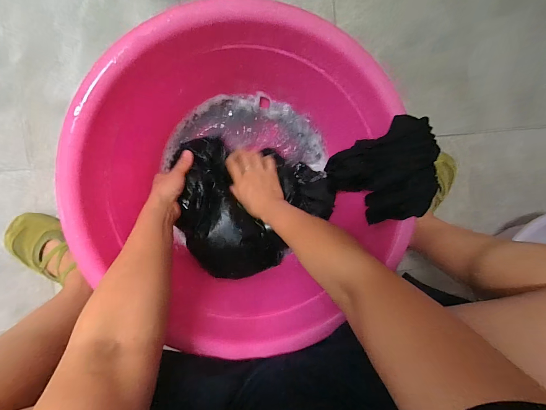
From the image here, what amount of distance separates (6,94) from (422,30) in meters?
0.799

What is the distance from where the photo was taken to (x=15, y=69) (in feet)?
1.597

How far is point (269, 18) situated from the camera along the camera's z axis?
351 mm

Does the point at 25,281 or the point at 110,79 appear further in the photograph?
the point at 25,281

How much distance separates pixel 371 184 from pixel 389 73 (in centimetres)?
31.6

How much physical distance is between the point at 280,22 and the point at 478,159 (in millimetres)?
571

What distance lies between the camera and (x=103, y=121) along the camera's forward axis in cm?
34.5

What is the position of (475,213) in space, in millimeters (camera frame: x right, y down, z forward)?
(457, 19, 626)

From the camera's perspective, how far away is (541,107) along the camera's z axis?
613 mm

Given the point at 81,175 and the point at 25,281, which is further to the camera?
the point at 25,281

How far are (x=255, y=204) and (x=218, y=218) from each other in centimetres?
7.1

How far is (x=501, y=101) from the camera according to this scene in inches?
25.04

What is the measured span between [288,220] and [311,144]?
0.209m

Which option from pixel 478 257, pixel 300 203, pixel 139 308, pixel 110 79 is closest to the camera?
pixel 139 308

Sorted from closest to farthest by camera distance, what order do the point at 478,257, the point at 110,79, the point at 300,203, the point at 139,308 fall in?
the point at 139,308 → the point at 110,79 → the point at 478,257 → the point at 300,203

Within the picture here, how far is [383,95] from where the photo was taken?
1.238ft

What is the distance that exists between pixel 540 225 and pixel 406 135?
41.6 cm

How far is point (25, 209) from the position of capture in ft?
1.661

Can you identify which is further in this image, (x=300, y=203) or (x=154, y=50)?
(x=300, y=203)

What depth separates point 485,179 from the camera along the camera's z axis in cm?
69.6

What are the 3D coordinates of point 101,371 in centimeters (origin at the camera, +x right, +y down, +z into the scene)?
(-14.5, 14.1, 23.4)

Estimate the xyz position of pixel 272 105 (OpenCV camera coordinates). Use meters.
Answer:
(-0.002, -0.194, 0.540)

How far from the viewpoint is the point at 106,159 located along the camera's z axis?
1.224 feet
